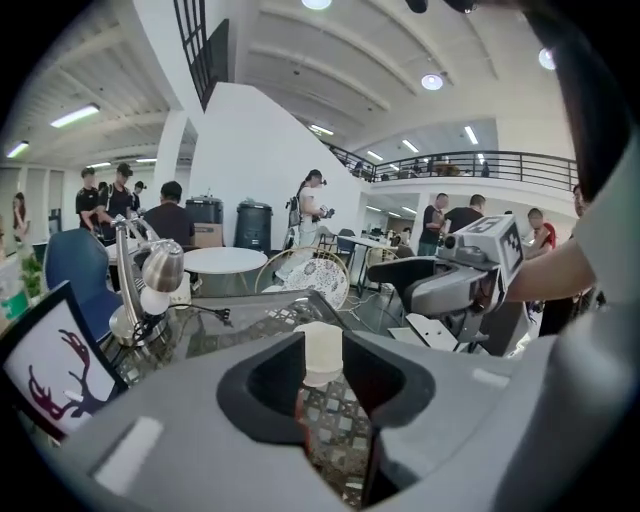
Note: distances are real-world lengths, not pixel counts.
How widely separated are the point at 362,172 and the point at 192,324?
5.944m

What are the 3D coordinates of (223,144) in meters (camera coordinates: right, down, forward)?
(-1.771, -2.043, 2.078)

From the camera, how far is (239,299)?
443 mm

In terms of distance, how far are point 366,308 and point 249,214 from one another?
2.247m

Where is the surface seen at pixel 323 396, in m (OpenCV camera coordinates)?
(0.004, 0.248, 0.212)

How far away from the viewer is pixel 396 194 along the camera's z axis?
4.403 metres

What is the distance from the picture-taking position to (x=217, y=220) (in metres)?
2.069

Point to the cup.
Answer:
(323,350)

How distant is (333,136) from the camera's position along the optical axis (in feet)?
17.327

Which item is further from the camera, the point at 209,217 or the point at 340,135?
the point at 340,135

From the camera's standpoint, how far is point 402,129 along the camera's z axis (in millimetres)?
3634

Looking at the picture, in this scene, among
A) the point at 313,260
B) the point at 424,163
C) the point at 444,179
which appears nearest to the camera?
the point at 313,260

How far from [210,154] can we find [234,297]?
305.3cm

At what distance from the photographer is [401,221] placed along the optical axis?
5.175m

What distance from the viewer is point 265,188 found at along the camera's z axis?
2.647 m

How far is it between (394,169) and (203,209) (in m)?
5.672

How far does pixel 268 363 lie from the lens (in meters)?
0.067

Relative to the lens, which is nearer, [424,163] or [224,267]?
[224,267]
